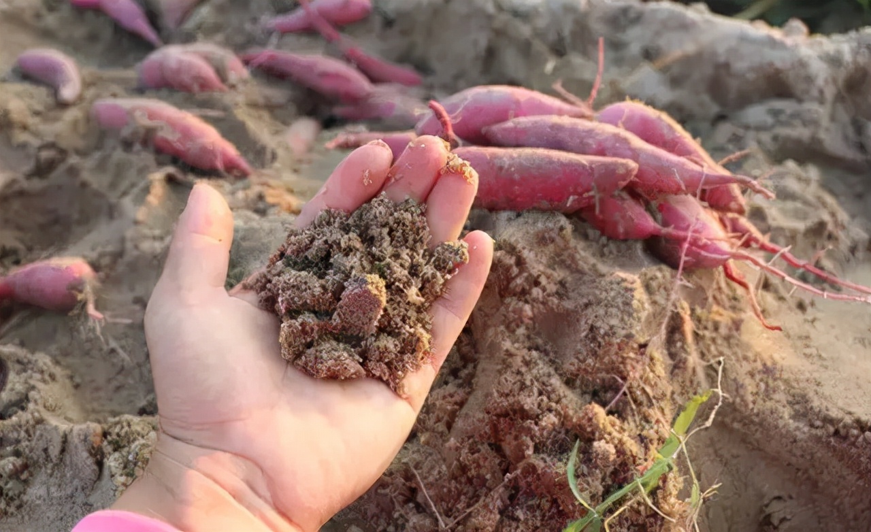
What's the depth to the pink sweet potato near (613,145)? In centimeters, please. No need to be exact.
45
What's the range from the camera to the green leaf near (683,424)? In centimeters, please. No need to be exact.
36
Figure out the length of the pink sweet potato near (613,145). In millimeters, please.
170
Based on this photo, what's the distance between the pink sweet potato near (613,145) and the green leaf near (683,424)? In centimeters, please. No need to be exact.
17
